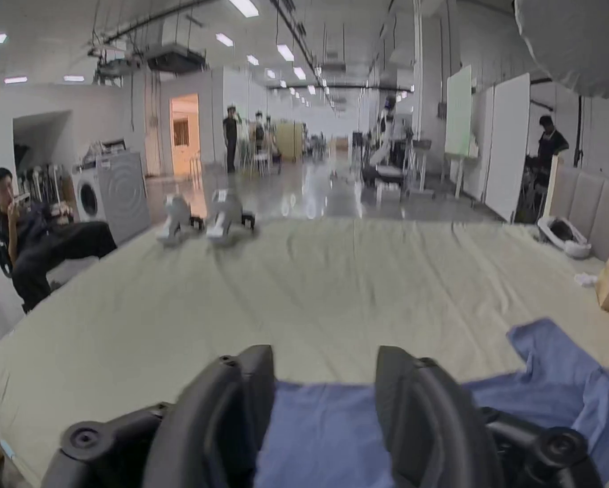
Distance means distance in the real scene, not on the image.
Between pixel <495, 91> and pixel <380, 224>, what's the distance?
About 335.6 cm.

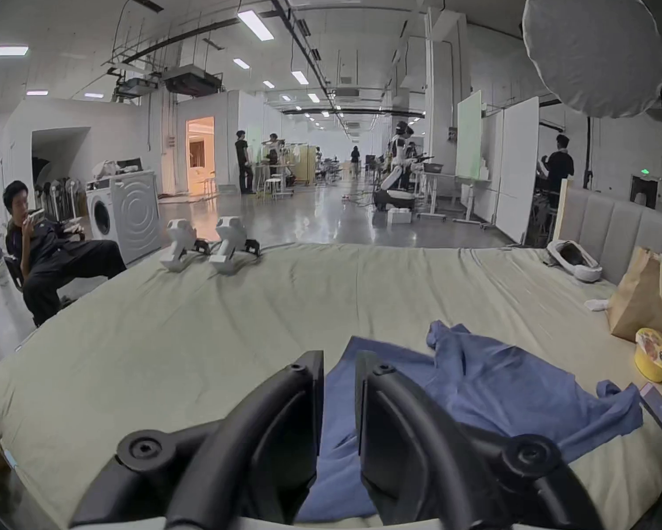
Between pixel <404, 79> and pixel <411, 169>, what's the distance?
About 404.9 cm.

